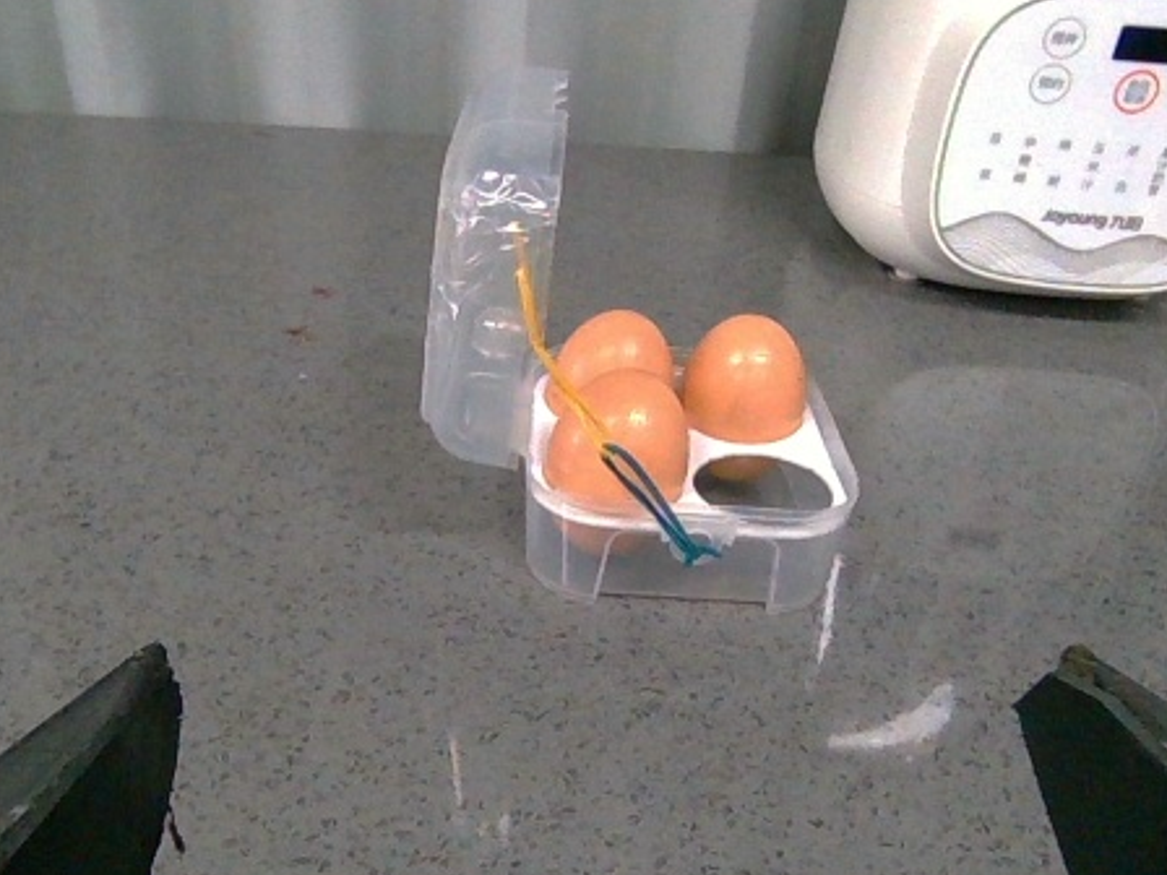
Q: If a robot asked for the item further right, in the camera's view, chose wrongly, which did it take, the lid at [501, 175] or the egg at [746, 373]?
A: The lid
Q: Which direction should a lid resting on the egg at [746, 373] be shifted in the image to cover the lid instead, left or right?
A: Left
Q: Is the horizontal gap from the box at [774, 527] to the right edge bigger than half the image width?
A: No
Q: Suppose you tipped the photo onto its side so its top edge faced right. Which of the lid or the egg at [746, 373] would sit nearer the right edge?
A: The lid
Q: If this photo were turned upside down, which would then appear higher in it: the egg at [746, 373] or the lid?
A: The egg
